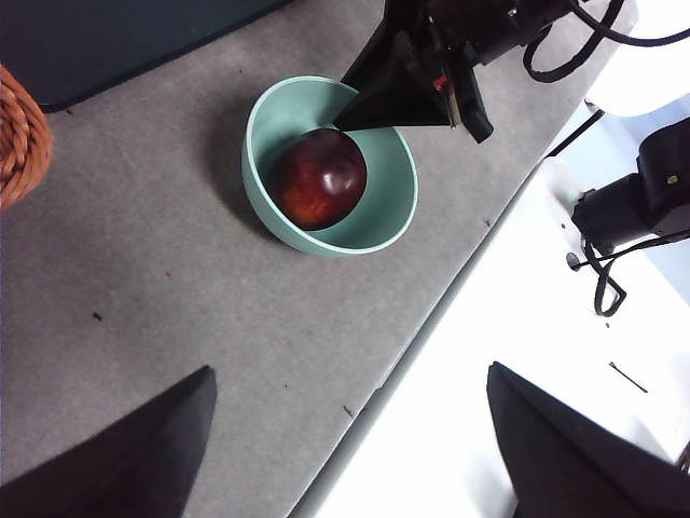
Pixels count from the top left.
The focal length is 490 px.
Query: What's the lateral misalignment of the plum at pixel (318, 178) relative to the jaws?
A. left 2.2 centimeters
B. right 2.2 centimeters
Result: A.
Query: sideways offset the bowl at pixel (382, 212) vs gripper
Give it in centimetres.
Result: right 1.9 centimeters
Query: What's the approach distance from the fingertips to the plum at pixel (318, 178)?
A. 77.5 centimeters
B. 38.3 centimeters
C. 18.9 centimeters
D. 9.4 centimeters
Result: C.
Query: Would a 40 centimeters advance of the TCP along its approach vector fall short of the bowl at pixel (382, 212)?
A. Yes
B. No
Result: B.
